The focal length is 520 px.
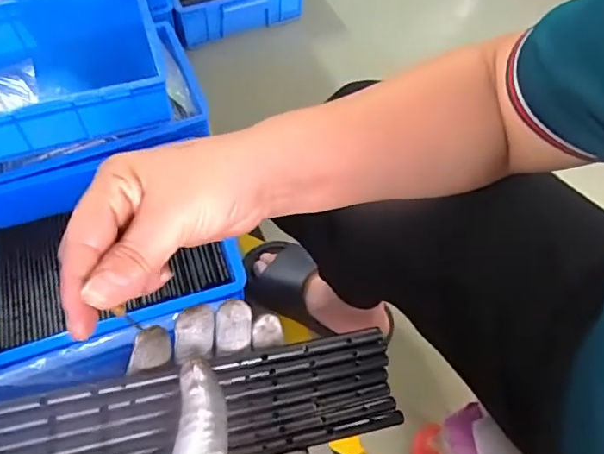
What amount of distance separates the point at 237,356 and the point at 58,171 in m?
0.731

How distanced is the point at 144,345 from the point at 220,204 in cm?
8.6

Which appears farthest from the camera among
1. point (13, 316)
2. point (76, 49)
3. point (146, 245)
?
point (76, 49)

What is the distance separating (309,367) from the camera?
297 millimetres

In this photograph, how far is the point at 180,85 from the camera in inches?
37.97

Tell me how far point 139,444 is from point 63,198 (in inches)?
29.38

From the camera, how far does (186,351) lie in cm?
28.1

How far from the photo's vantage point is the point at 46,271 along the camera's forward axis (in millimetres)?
841

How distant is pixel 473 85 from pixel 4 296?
2.573ft

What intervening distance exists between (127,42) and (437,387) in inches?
34.17

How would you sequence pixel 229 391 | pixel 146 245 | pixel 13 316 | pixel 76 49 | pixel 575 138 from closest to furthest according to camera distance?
pixel 146 245 → pixel 229 391 → pixel 575 138 → pixel 13 316 → pixel 76 49

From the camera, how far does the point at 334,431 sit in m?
0.288

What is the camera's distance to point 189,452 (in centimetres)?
23.7

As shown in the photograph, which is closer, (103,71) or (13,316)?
(13,316)

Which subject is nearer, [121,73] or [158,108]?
[158,108]

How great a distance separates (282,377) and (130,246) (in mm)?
112

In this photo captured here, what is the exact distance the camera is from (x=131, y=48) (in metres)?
1.061

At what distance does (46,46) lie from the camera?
3.332ft

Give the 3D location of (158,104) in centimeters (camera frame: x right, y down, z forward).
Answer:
(-24.6, -20.9, 87.8)

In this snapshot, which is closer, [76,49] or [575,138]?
[575,138]

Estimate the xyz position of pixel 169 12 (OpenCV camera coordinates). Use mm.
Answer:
(-291, -468, 1113)

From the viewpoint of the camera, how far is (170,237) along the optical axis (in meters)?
0.250

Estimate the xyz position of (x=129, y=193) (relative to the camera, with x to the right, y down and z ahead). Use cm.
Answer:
(-8.6, -1.7, 25.5)
